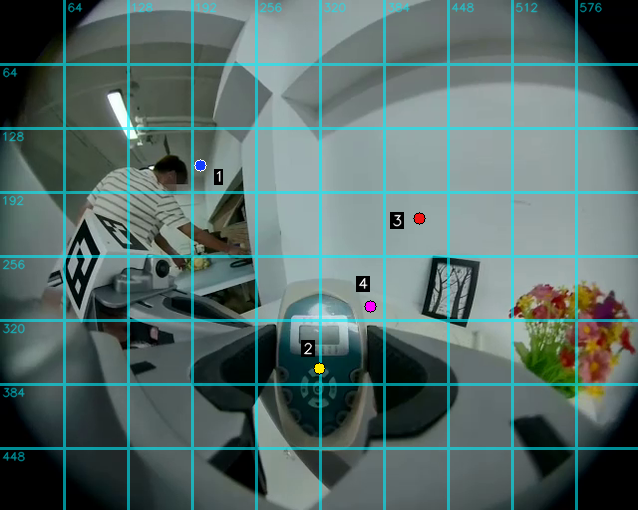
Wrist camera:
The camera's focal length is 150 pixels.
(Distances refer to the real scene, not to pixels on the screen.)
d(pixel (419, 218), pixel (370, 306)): 26 cm
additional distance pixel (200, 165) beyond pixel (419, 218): 264 cm
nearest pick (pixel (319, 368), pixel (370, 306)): pixel (319, 368)
